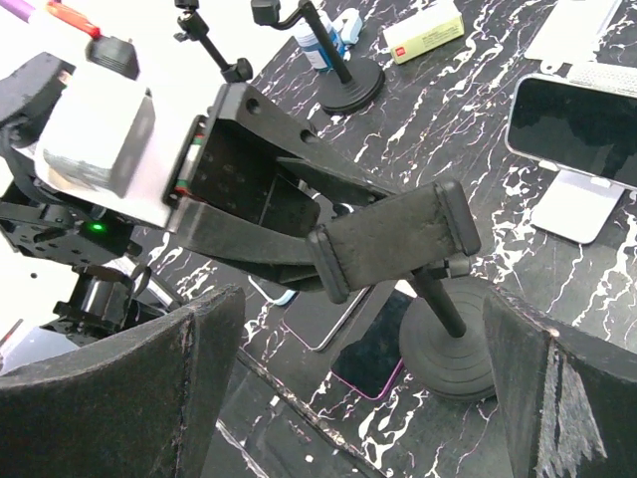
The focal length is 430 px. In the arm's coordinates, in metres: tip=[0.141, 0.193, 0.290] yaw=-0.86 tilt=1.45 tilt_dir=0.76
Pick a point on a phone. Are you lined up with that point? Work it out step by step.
Phone: pixel (613, 134)
Going straight down, the gripper lands at: (500, 425)
Gap right in the picture ≈ 0.141 m
Gap up in the picture ≈ 0.204 m
Picture right, in the arm's axes = (cos(yaw), sin(yaw)) = (cos(-0.86), sin(-0.86)) = (0.652, -0.758)
Picture up, in the arm's axes = (-sin(yaw), cos(yaw)) = (0.758, 0.652)
Move = gap right · picture right + gap up · picture up = 0.141 · (0.652, -0.758) + 0.204 · (0.758, 0.652) = (0.247, 0.026) m
Goal = tip + move = (0.141, 0.193) + (0.247, 0.026) = (0.388, 0.219) m
Length of the move = √(0.247² + 0.026²) = 0.248 m
Lined up (within 0.02 m)? 0.248 ≥ 0.02, so no
